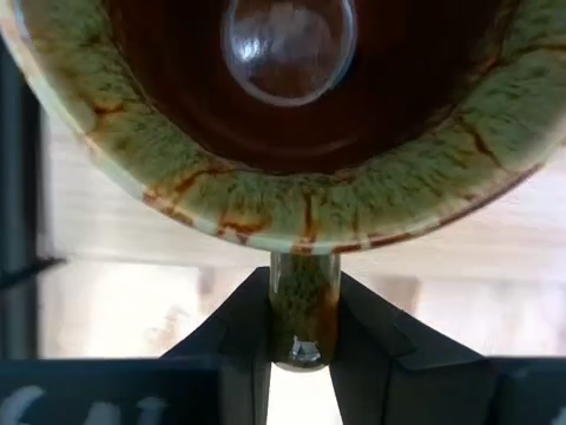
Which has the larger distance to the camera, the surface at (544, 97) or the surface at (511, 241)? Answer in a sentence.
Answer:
That would be the surface at (511, 241).
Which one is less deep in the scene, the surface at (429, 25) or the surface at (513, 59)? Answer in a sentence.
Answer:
It's the surface at (513, 59).
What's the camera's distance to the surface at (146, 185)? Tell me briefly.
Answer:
About 6.2 centimetres from the camera.
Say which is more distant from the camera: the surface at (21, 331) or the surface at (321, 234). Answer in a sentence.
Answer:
The surface at (21, 331) is the farther one.
